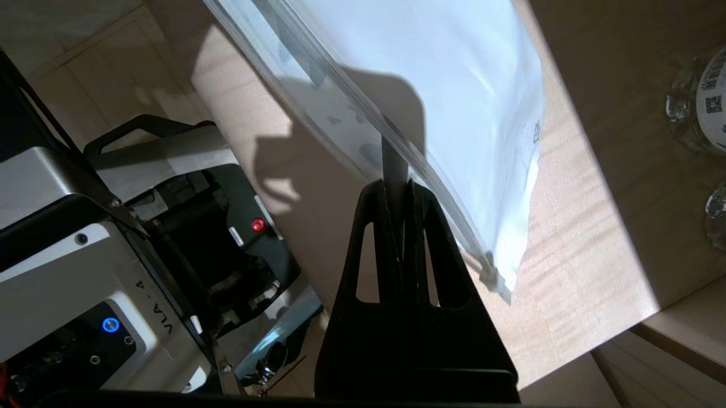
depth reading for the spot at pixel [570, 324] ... 26 cm
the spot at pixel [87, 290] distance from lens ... 29 cm
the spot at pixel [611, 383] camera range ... 111 cm
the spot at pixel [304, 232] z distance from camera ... 23 cm
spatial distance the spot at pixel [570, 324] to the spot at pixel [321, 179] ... 20 cm
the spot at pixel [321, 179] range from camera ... 23 cm
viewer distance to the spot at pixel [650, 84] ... 24 cm
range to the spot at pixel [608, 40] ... 23 cm
